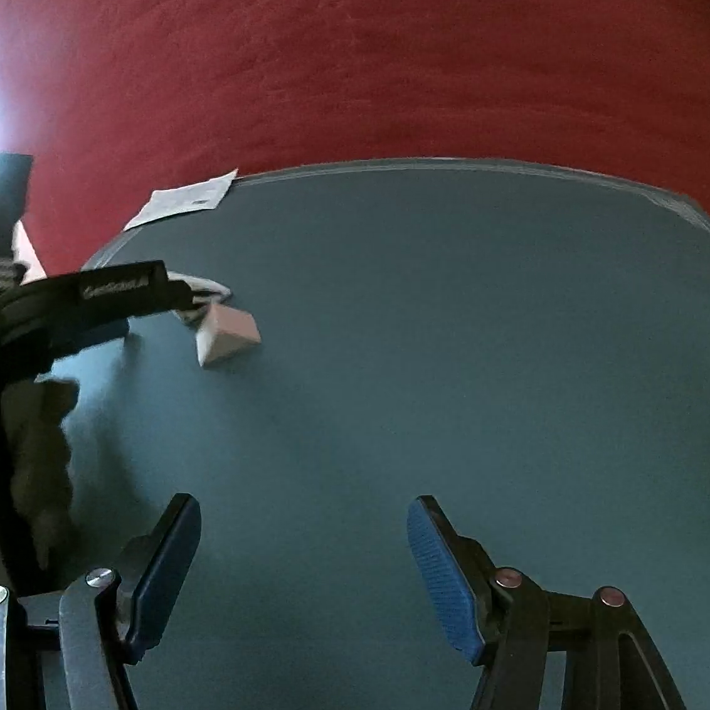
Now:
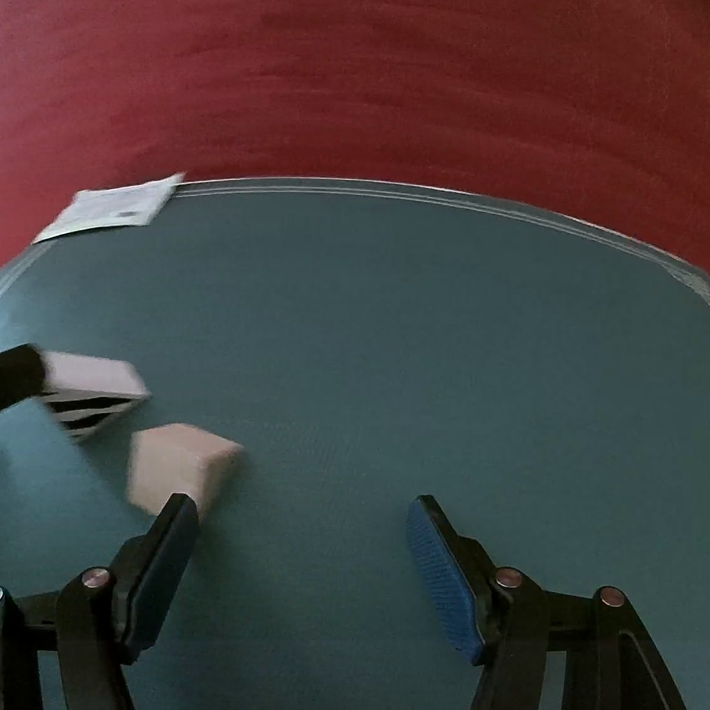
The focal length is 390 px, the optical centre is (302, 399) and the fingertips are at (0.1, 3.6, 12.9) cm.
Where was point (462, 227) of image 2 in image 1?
[460, 189]
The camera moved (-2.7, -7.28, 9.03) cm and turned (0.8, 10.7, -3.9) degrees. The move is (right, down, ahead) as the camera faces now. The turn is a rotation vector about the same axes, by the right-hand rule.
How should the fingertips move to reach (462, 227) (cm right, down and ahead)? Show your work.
In image 1: (460, 189)
Lens distortion: too large to triangulate
Depth by eye ~ 25.7 cm
Right of the camera ~ 12.2 cm
Down from the camera ~ -13.1 cm
Offset = (right, down, depth) - fingertips = (12.2, -13.1, 25.7) - (0.1, 3.6, 12.9) = (12.1, -16.7, 12.8) cm
Between the fingers? no
